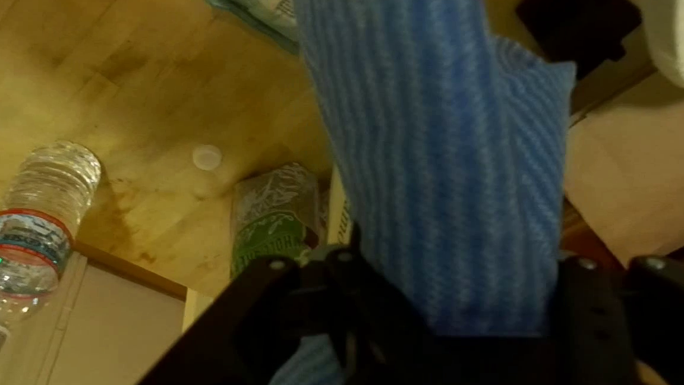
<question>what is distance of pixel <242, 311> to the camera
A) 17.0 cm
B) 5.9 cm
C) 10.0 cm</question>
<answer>C</answer>
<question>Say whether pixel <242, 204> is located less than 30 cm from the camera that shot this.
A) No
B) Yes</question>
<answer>A</answer>
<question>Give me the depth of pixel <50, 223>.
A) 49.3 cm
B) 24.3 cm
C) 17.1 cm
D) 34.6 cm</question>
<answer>D</answer>
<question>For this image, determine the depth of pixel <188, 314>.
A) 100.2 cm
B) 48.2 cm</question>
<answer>A</answer>
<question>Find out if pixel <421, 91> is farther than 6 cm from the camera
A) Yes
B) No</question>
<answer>A</answer>
